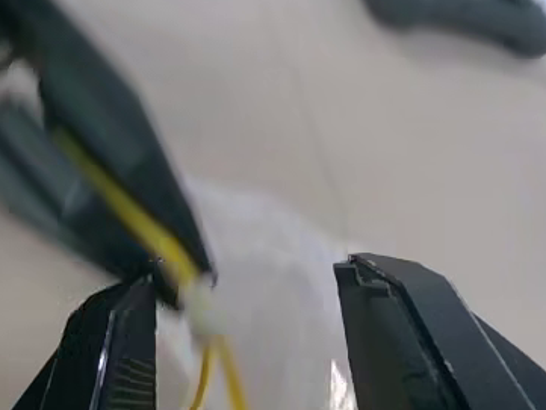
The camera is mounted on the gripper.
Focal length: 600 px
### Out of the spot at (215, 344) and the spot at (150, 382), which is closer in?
the spot at (150, 382)

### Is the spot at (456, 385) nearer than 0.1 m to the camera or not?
yes

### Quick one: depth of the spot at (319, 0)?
0.432 m

